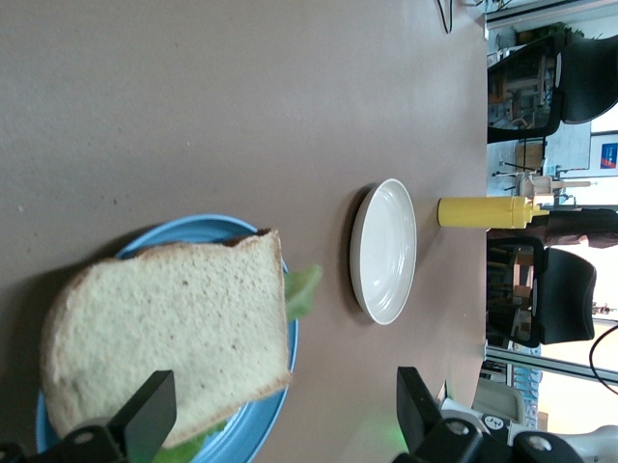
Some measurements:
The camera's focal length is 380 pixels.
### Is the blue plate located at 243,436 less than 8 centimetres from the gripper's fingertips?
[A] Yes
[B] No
[B]

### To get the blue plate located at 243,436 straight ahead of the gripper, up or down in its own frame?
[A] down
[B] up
[A]

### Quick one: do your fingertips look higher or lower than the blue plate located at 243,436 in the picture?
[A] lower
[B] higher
[B]

